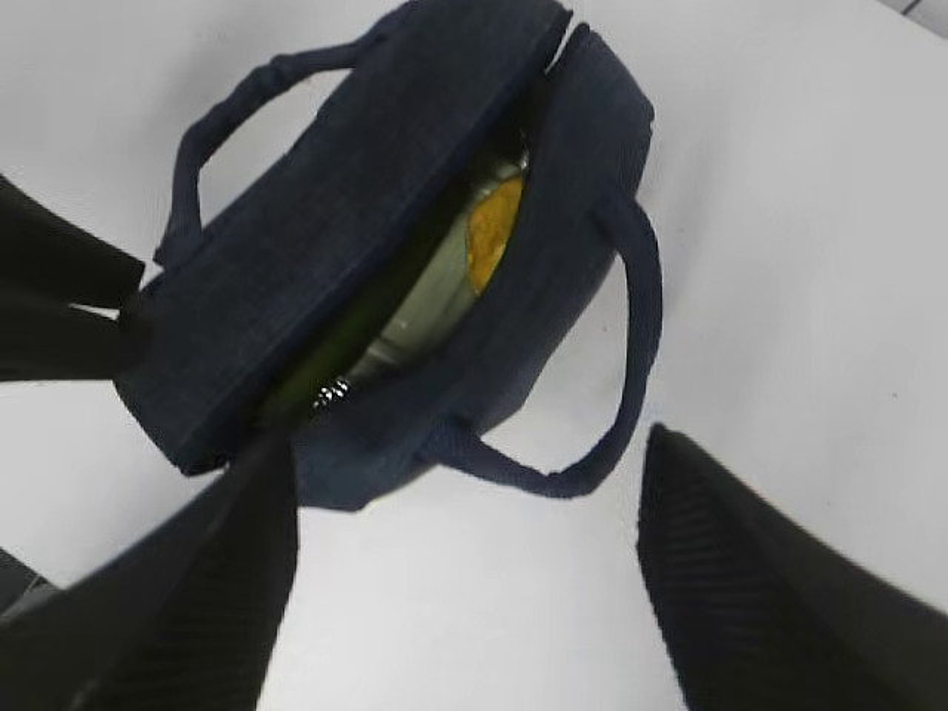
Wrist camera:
(1) How should I move, left or right, to get my gripper in line with the yellow-orange pear at pixel (492, 236)?
Solution: Right
(2) pointing line of jaws within 12 millimeters of the pale green lunch box lid at pixel (422, 319)
Solution: No
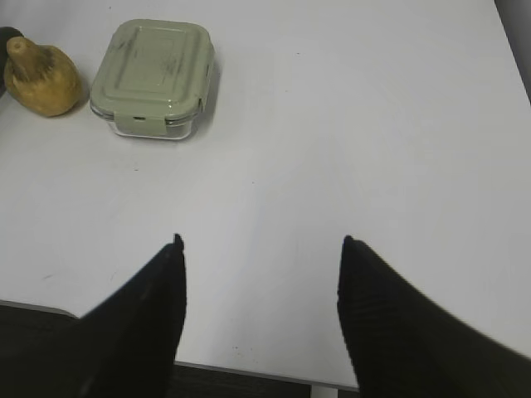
(3) How should I move, left or right, to get my gripper in line with the pear?
Solution: Left
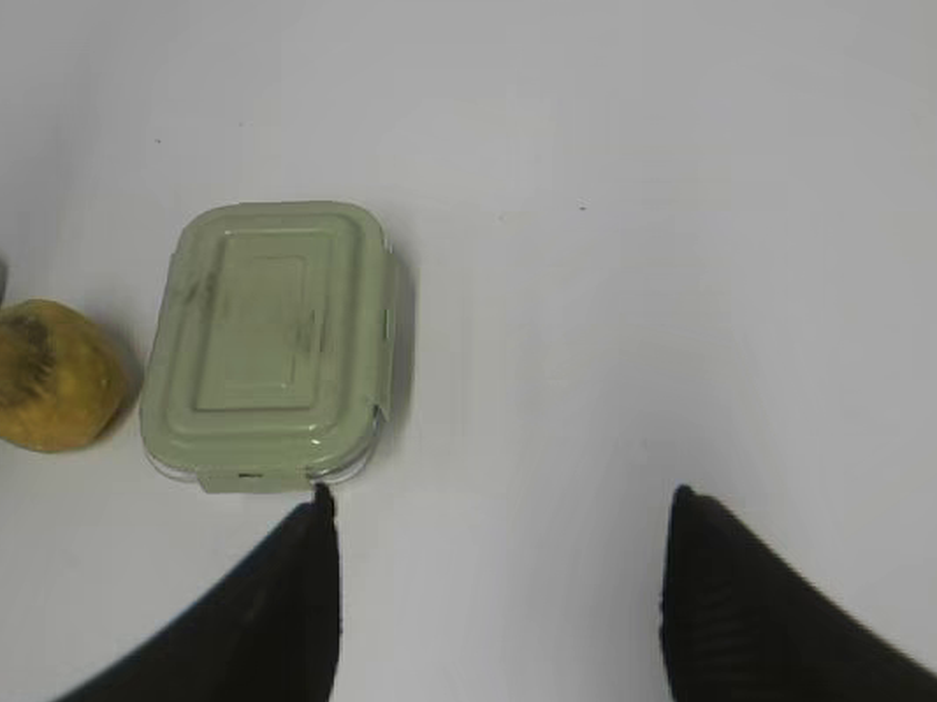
(4) How should I move, left or right, to get my gripper in line with the lunch box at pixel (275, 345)?
Solution: Left
